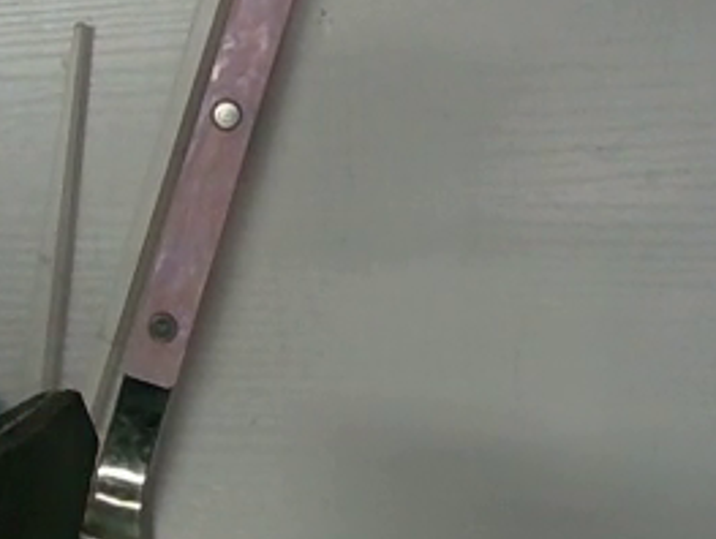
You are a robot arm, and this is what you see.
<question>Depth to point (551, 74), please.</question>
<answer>22.5cm</answer>
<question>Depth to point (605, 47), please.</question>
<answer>22.4cm</answer>
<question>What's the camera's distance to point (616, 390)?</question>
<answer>23.0cm</answer>
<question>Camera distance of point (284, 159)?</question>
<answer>23.1cm</answer>
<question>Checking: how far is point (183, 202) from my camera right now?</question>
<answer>23.0cm</answer>
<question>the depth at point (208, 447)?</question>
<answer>23.7cm</answer>
